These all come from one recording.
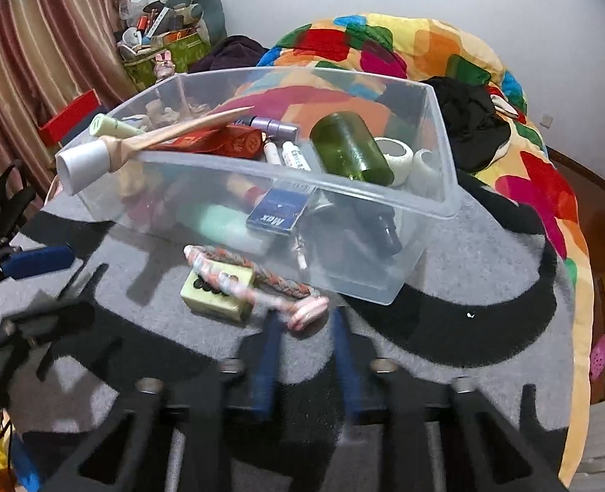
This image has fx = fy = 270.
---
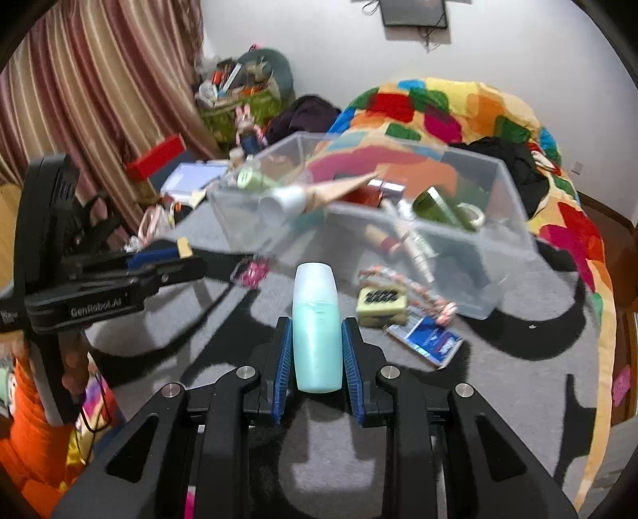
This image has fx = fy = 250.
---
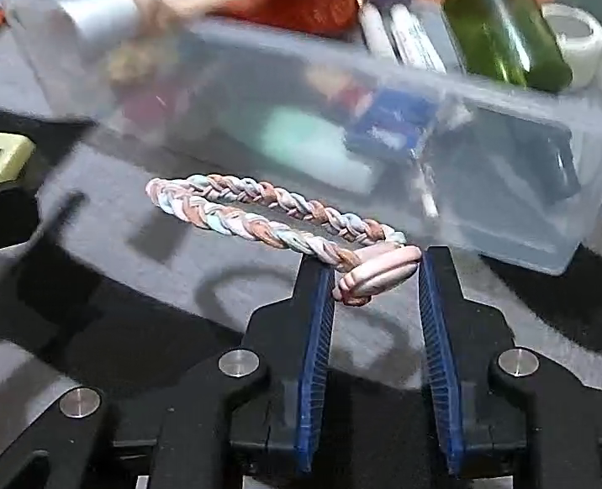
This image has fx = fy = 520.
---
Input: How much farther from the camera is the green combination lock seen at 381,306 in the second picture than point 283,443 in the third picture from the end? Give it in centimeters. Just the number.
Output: 6.6
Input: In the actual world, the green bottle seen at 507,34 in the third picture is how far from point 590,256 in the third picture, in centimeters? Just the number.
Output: 8.9
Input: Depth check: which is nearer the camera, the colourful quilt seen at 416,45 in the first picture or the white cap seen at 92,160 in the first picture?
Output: white cap
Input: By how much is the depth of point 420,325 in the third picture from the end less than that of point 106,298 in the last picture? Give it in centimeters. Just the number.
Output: 5.7
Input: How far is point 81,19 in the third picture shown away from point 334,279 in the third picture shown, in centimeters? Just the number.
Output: 9.4
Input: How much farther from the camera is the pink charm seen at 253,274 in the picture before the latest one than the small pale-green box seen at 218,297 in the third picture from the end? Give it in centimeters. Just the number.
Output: 9.8
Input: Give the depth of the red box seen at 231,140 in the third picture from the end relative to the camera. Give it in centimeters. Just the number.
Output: 18.9
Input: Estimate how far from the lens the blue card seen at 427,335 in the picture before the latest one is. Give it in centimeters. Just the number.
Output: 14.7
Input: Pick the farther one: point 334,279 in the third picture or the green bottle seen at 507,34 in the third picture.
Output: green bottle seen at 507,34 in the third picture
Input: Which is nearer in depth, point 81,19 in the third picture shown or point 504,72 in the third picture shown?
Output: point 81,19 in the third picture shown
